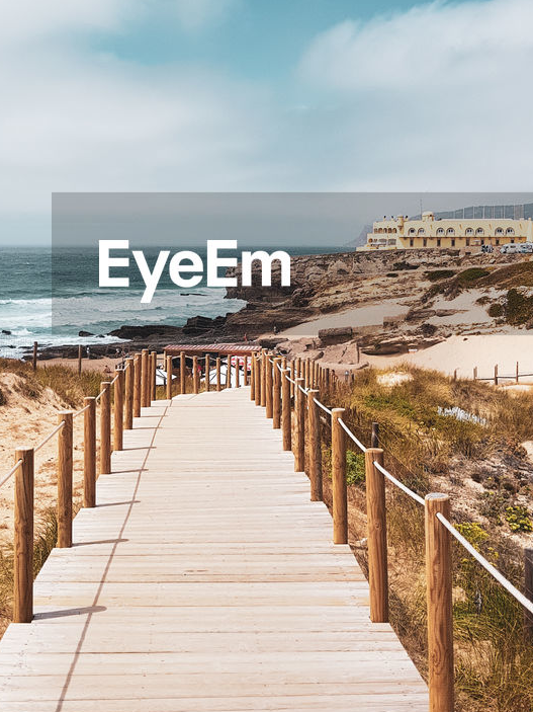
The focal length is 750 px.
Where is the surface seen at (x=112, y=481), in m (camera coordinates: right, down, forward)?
(-1.94, 1.56, 9.50)

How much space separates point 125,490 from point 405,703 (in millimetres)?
5135

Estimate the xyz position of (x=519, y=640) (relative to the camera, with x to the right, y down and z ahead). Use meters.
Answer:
(2.05, 2.30, 6.71)

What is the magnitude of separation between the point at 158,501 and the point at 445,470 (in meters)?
7.66

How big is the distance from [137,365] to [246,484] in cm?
544

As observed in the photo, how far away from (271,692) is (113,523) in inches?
140

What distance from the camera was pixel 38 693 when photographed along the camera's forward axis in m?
4.49

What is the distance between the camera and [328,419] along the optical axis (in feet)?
48.2

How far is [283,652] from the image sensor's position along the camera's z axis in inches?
200

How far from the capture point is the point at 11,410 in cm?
1675

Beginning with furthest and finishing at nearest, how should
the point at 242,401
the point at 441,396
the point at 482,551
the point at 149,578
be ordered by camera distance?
the point at 441,396, the point at 242,401, the point at 482,551, the point at 149,578

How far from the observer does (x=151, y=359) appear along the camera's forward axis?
55.7ft

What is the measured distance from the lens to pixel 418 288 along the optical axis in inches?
2900

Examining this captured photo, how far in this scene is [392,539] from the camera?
957 centimetres

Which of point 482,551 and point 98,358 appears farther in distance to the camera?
point 98,358

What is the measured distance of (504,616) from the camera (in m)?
7.50

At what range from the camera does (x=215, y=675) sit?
4.76 meters

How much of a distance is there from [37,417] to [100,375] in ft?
17.4

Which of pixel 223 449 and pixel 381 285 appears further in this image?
pixel 381 285

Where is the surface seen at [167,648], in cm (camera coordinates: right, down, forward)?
(-66, 188, 508)

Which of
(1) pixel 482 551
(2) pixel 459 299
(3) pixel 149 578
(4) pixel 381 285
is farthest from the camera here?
(4) pixel 381 285

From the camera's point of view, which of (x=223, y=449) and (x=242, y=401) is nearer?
(x=223, y=449)

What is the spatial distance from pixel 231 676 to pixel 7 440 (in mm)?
10953
